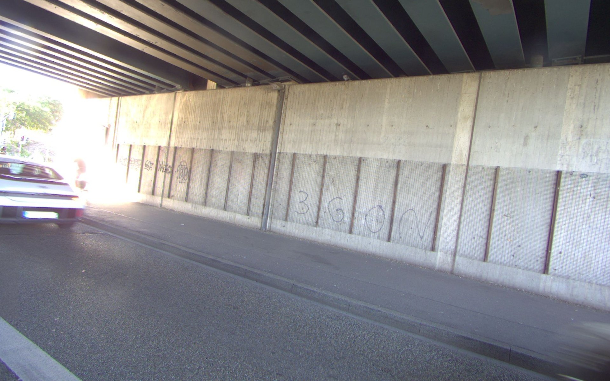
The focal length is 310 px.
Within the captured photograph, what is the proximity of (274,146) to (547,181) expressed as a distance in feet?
22.8

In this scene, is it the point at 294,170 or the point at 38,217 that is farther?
the point at 294,170

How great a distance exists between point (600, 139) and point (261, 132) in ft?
27.2

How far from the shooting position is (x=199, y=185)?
38.1ft

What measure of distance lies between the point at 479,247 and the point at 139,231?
26.0 ft

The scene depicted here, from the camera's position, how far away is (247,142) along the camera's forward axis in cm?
1055

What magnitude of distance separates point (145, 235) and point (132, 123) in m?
8.92

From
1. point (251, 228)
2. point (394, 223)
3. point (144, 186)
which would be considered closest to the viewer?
point (394, 223)

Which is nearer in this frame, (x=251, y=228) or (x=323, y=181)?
(x=323, y=181)

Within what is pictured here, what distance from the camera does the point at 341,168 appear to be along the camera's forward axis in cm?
870

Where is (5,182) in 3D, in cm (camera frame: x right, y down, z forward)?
(-567, -31, 591)

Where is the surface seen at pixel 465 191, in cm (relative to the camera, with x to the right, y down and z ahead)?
(360, -16, 709)

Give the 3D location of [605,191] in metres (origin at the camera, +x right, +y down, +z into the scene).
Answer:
(5.60, -0.13, 5.88)

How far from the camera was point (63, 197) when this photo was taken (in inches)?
254

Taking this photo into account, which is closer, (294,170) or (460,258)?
(460,258)

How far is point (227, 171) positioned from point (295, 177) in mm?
2858

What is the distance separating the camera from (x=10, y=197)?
19.0 feet

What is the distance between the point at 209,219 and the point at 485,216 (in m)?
8.49

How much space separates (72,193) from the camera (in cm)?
665

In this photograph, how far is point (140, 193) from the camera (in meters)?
13.6

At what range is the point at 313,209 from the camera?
910 cm

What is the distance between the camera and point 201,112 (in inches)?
465

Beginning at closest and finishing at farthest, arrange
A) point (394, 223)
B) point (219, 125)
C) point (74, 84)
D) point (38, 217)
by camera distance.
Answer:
point (38, 217)
point (394, 223)
point (219, 125)
point (74, 84)
